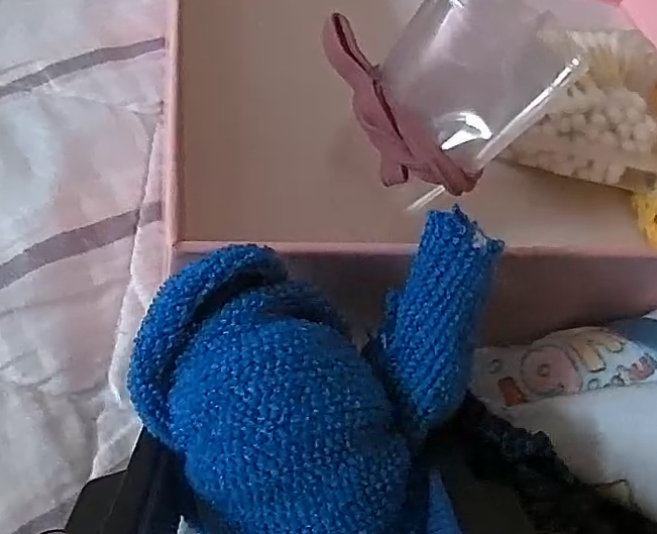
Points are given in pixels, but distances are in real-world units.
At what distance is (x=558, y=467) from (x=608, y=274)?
0.163 ft

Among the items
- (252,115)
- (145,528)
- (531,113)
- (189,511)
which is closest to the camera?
(145,528)

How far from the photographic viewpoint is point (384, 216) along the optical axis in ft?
0.65

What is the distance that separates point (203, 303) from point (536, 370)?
0.283 feet

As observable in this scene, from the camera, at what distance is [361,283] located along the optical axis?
0.464ft

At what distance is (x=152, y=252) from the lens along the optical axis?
0.564 ft

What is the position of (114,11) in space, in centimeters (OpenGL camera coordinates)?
(-8.5, 10.3, -23.2)

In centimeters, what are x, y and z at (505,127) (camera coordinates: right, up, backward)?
(4.6, 3.6, -15.8)

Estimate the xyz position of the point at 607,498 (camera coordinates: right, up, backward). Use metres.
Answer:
(0.065, -0.053, -0.131)

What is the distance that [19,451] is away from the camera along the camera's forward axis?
0.13 metres

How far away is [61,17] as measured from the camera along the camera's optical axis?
0.22 meters

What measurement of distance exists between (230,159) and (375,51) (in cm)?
9.0

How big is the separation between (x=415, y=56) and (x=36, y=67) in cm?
13.6

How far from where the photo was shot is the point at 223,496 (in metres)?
0.10

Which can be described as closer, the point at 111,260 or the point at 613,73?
the point at 111,260

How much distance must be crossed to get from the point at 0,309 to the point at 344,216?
0.10m

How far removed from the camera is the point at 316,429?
10.0 cm

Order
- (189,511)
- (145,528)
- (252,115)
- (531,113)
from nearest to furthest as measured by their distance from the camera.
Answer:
(145,528), (189,511), (531,113), (252,115)

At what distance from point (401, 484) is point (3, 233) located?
12.8 centimetres

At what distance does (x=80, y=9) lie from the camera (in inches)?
8.98

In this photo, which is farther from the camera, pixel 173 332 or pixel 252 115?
pixel 252 115

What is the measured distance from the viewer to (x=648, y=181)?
0.21 m

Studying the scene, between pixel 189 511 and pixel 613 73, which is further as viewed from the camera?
pixel 613 73
